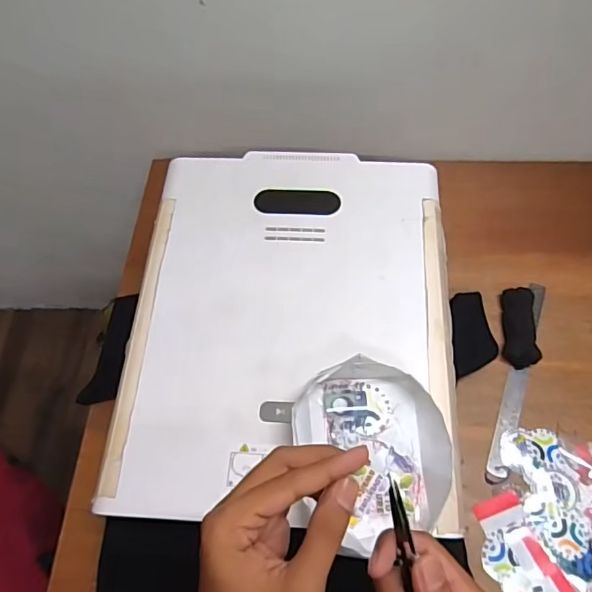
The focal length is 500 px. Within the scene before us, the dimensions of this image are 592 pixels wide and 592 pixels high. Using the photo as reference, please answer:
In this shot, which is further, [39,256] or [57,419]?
[39,256]

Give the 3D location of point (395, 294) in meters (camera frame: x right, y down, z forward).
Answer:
(0.128, -0.002, 0.649)

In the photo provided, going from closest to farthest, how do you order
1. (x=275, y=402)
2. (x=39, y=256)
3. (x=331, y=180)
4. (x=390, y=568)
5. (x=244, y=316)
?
(x=390, y=568), (x=275, y=402), (x=244, y=316), (x=331, y=180), (x=39, y=256)

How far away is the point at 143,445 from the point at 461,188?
69.5cm

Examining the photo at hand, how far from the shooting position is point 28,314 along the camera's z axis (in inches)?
70.24

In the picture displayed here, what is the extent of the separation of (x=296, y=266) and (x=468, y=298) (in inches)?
12.39

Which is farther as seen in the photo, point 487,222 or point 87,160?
point 87,160

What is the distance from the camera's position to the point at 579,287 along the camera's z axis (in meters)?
0.823

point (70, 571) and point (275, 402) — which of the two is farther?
point (70, 571)

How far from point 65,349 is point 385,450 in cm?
147.6

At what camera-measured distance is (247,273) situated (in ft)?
2.212

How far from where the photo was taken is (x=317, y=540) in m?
0.278

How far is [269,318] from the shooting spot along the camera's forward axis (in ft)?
2.116

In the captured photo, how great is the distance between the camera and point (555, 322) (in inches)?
31.53

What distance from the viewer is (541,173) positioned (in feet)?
3.213

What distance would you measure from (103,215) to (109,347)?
1.298m

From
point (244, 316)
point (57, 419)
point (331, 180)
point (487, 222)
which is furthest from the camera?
point (57, 419)

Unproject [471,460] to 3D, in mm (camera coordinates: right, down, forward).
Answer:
(249, 234, 712)

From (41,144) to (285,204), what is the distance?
1428 mm

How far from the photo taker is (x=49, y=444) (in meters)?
1.570

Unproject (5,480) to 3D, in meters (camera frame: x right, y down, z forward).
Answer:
(-0.564, 0.359, 0.974)

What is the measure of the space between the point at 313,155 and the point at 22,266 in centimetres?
145.0

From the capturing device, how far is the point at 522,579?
2.109 feet
